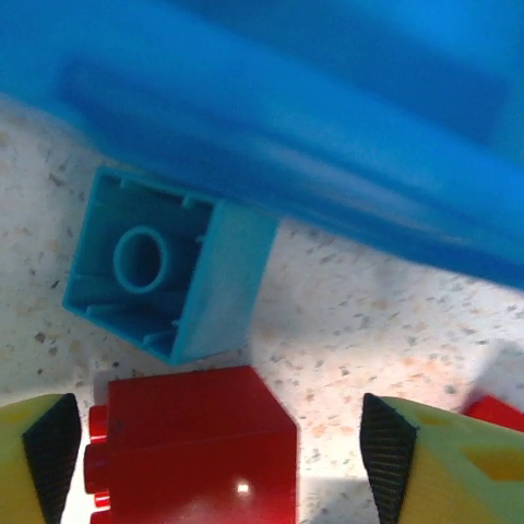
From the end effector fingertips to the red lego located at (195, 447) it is 1.4cm.
